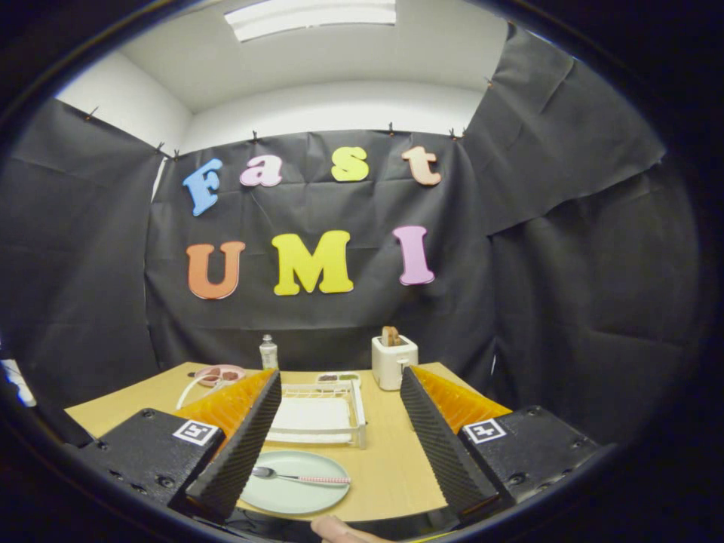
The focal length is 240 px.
> Tell me the distance from the camera to point 245,120.
1.155 m
> Tell me how far into the scene point 398,323 sits, measured from the camera.
1.050 m
> Distance from point 398,323 to point 367,154?
1.005 m
> If you measured straight from point 455,262 to point 289,403 with a ruler, what would you get?
0.973 m
> Is point 289,403 at a shallower depth than point 305,112? (yes/no)
Yes
